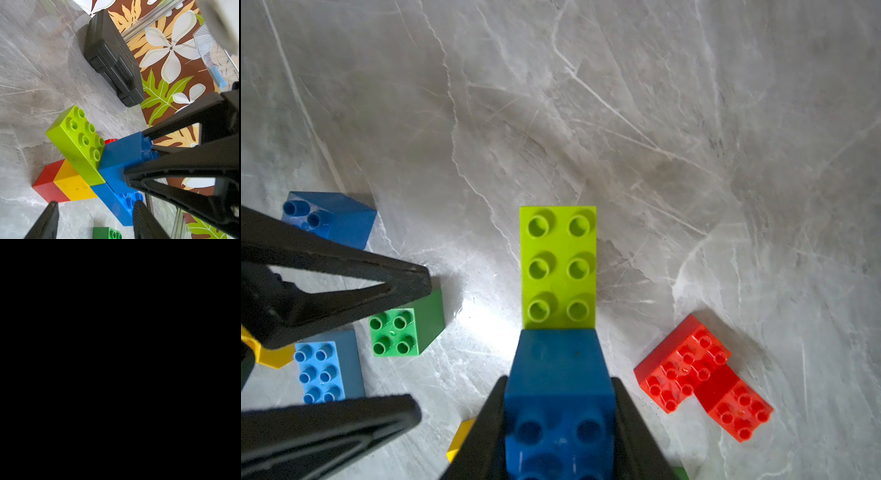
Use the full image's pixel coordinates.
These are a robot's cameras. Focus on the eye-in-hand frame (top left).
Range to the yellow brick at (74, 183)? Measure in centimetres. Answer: 14.6cm.
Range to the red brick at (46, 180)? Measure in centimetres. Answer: 16.1cm.
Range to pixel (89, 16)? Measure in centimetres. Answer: 51.8cm.
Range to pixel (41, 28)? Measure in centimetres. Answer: 27.8cm.
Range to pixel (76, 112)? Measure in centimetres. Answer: 12.7cm.
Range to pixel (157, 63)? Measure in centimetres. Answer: 71.8cm.
